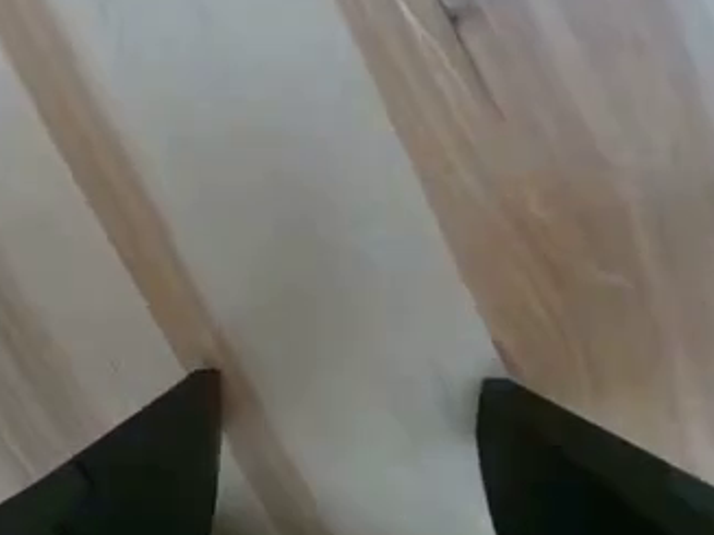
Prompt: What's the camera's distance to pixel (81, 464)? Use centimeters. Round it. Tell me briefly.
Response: Around 7 centimetres.

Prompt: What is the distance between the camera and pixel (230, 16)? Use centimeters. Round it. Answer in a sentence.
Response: That's 10 centimetres.

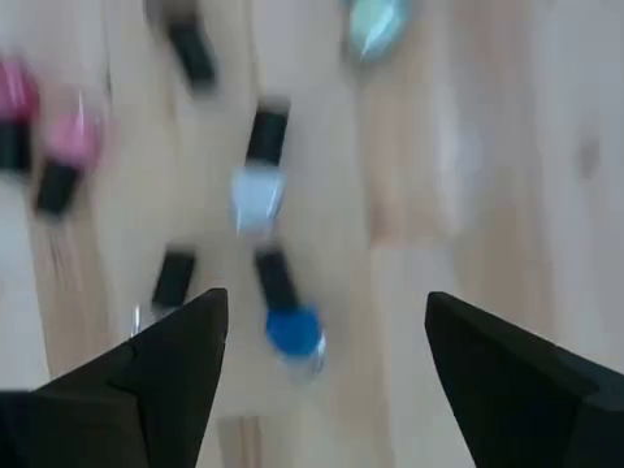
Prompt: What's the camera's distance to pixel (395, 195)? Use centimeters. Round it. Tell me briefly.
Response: Around 21 centimetres.

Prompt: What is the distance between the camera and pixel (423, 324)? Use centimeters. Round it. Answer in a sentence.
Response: That's 21 centimetres.

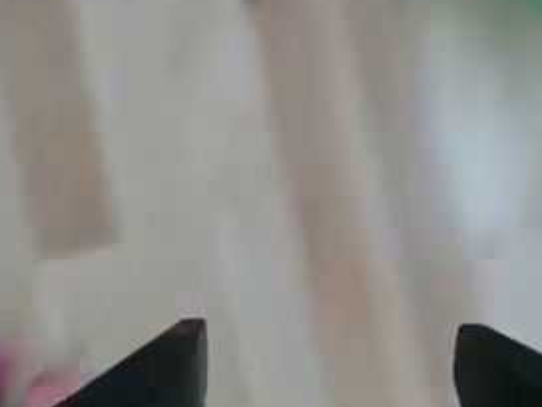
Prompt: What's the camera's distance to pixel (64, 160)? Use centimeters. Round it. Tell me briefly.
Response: Around 33 centimetres.

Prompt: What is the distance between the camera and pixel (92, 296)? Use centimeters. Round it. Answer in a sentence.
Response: That's 33 centimetres.

